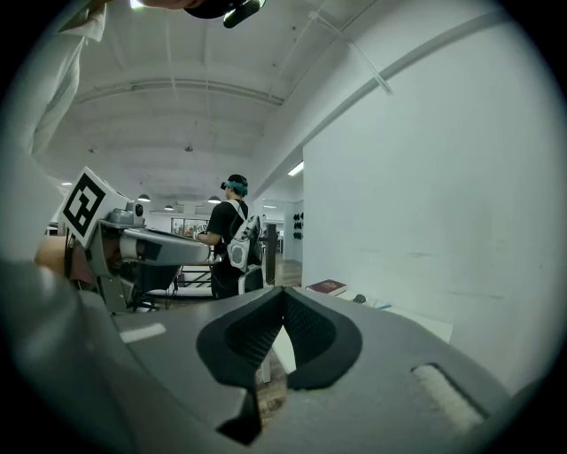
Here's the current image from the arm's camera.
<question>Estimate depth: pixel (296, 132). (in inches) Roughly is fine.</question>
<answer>55 in</answer>
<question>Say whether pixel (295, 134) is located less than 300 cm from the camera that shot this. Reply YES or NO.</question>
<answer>YES</answer>
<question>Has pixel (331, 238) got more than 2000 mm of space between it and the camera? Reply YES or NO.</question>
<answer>NO</answer>
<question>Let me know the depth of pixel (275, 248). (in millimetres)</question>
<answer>2376 mm</answer>
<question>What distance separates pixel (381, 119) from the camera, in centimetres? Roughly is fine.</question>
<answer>56 cm</answer>
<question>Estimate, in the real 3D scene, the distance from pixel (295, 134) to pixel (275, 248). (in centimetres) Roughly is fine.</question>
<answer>181 cm</answer>
